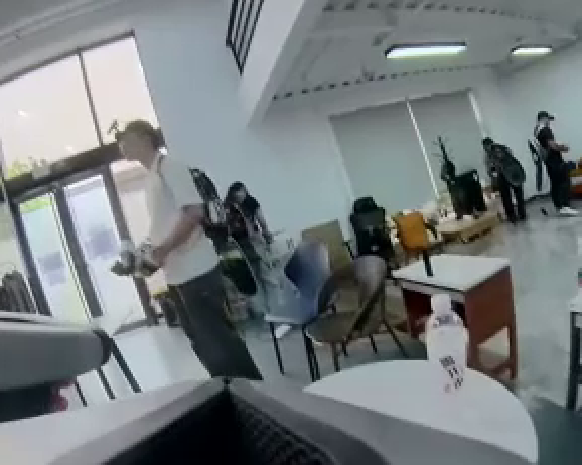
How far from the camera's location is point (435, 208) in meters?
5.413

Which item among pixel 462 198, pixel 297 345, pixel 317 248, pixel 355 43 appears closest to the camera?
pixel 317 248

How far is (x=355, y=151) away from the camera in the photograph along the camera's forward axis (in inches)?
193.40

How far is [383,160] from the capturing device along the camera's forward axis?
5.082m

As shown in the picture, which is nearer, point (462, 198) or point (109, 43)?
point (109, 43)

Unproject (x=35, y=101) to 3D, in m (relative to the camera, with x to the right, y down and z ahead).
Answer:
(-3.924, -2.120, 3.501)

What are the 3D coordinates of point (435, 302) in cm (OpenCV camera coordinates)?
(24.6, 11.7, 49.7)

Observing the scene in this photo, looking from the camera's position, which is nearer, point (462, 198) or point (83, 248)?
point (83, 248)

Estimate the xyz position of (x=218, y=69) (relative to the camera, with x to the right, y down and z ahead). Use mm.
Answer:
(-1016, -2458, 4130)

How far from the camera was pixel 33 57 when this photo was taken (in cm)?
318.2

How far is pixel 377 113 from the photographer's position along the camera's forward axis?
16.573 ft

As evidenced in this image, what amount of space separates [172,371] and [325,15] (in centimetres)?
353.4

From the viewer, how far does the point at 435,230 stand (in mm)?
4281

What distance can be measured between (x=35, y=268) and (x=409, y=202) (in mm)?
6284

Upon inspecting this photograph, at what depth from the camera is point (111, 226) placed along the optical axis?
4008mm

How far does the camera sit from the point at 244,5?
3.090 metres

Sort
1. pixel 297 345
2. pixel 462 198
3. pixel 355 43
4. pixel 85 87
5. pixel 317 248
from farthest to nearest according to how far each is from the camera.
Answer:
pixel 462 198 → pixel 85 87 → pixel 355 43 → pixel 297 345 → pixel 317 248

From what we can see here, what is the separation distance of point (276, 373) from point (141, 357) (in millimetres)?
1772

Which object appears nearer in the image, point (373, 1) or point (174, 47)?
point (373, 1)

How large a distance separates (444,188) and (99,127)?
5.882 m

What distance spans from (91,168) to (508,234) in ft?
21.303

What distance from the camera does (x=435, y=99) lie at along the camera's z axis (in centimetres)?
511.6

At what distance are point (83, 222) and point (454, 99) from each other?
21.773ft
